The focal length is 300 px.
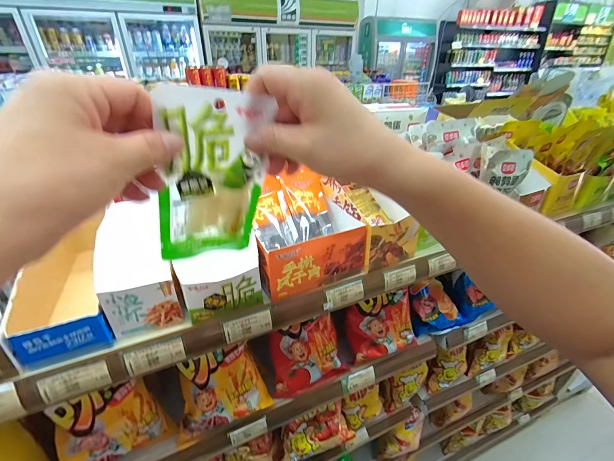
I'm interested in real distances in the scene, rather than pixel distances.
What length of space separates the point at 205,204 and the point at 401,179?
16.1 cm

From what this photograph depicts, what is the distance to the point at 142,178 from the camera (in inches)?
8.29

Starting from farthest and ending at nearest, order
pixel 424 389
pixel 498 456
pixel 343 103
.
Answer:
pixel 498 456 → pixel 424 389 → pixel 343 103

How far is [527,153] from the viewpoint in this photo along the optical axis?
0.461 meters

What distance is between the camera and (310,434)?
1.938 feet

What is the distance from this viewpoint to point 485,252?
0.715ft

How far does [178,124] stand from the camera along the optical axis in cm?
20.2

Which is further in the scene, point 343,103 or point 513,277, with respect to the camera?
point 513,277

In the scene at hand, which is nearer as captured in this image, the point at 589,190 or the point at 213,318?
the point at 213,318

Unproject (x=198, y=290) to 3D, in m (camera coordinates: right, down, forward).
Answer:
(-0.121, 0.067, 0.329)

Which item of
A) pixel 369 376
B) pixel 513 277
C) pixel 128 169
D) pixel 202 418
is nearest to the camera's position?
pixel 128 169

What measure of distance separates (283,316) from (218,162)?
0.231 metres

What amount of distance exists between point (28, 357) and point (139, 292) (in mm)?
114

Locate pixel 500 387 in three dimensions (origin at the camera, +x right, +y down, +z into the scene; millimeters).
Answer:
(642, 520, 986)

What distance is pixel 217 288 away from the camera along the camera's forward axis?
0.336m

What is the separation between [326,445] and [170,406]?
12.28 inches

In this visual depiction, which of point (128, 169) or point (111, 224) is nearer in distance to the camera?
point (128, 169)

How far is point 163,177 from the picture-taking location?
0.218 m

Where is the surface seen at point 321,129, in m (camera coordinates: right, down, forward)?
(0.010, -0.067, 0.197)

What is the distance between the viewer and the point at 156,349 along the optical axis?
330mm

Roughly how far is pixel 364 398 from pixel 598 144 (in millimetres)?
652

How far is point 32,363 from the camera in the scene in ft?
0.973

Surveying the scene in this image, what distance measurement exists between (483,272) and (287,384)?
1.276ft
